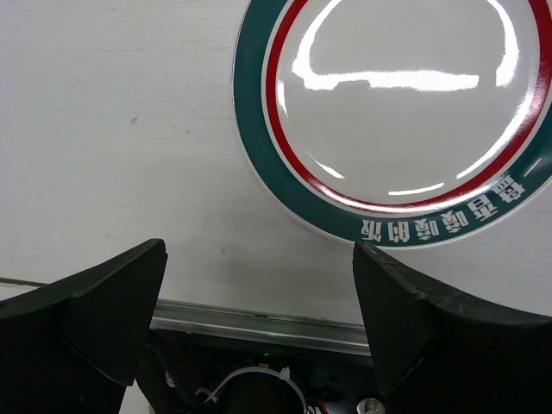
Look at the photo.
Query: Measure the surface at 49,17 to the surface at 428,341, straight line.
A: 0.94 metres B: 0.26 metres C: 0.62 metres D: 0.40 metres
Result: B
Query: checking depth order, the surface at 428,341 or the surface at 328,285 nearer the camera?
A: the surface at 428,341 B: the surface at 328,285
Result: A
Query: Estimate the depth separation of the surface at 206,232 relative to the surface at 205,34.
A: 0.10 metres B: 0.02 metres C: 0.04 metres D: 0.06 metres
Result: C
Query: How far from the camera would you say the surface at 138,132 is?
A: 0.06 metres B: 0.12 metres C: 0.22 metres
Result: C
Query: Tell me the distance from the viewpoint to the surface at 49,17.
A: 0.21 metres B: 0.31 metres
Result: A
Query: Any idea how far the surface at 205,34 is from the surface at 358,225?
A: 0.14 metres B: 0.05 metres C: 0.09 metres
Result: A
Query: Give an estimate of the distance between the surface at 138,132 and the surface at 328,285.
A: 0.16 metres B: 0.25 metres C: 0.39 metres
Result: A
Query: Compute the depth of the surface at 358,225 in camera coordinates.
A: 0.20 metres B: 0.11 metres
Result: A
